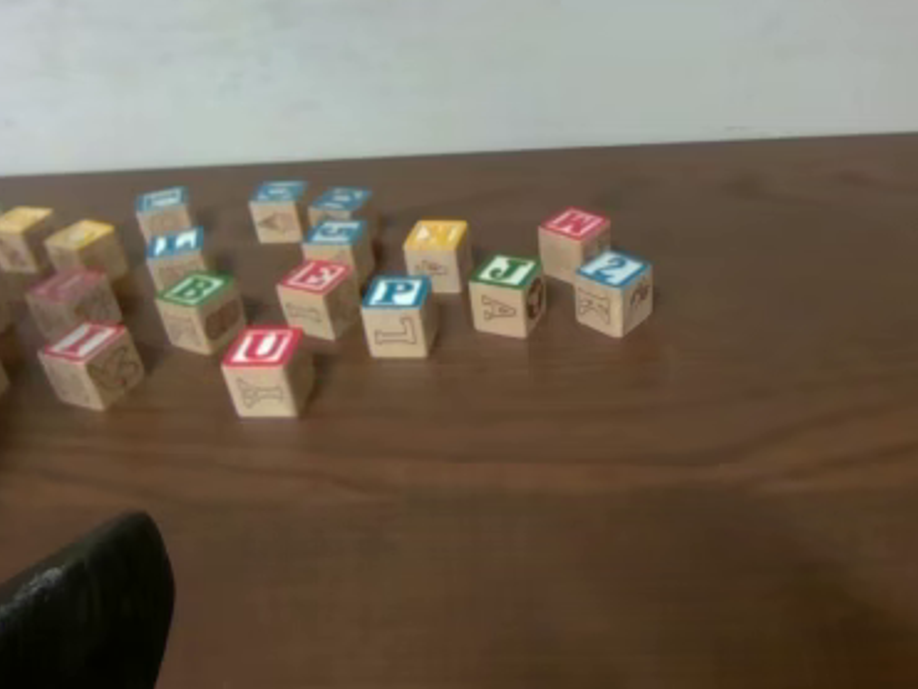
Question: Would the hand remain short of the block @ 266,365 following a 50 centimetres forward move along its axis? Return a boolean.
Answer: False

Question: Where is the block @ 266,365 left-right relative to the gripper fingers, and how far? Give it in cm. Count right as positive.
Answer: -12.9

